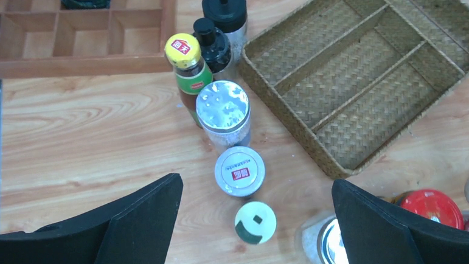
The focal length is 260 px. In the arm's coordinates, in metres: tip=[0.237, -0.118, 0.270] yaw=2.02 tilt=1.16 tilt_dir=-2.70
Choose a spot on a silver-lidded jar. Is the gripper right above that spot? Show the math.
Silver-lidded jar: at (222, 106)
Where the gripper would land: (253, 203)
Error right in the image: about -0.035 m
Error up in the image: about 0.096 m
Image right, in the arm's axes = (cos(yaw), sin(yaw)) = (cos(2.02), sin(2.02)) = (-0.434, 0.901)
Image up, in the arm's axes = (-sin(yaw), cos(yaw)) = (-0.901, -0.434)
Move = error right * image right + error up * image up = -0.035 * (-0.434, 0.901) + 0.096 * (-0.901, -0.434) = (-0.071, -0.073) m
Goal = tip + move = (0.237, -0.118) + (-0.071, -0.073) = (0.166, -0.191) m
Length of the move = sqrt((-0.071)^2 + (-0.073)^2) = 0.102 m
Lined up (within 0.02 m)? 0.102 >= 0.02, so no
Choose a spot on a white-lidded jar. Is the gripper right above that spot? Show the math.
White-lidded jar: at (240, 173)
Where the gripper would land: (253, 203)
Error right in the image: about -0.016 m
Error up in the image: about 0.036 m
Image right, in the arm's axes = (cos(yaw), sin(yaw)) = (cos(2.02), sin(2.02)) = (-0.434, 0.901)
Image up, in the arm's axes = (-sin(yaw), cos(yaw)) = (-0.901, -0.434)
Move = error right * image right + error up * image up = -0.016 * (-0.434, 0.901) + 0.036 * (-0.901, -0.434) = (-0.025, -0.030) m
Goal = tip + move = (0.237, -0.118) + (-0.025, -0.030) = (0.212, -0.148) m
Length of the move = sqrt((-0.025)^2 + (-0.030)^2) = 0.039 m
Lined up (within 0.02 m)? 0.039 >= 0.02, so no
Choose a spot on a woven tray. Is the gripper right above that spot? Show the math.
Woven tray: at (351, 66)
Where the gripper would land: (253, 203)
Error right in the image: about 0.167 m
Error up in the image: about 0.246 m
Image right, in the arm's axes = (cos(yaw), sin(yaw)) = (cos(2.02), sin(2.02)) = (-0.434, 0.901)
Image up, in the arm's axes = (-sin(yaw), cos(yaw)) = (-0.901, -0.434)
Move = error right * image right + error up * image up = 0.167 * (-0.434, 0.901) + 0.246 * (-0.901, -0.434) = (-0.294, 0.044) m
Goal = tip + move = (0.237, -0.118) + (-0.294, 0.044) = (-0.057, -0.074) m
Length of the move = sqrt((-0.294)^2 + 0.044^2) = 0.297 m
Lined up (within 0.02 m)? 0.297 >= 0.02, so no
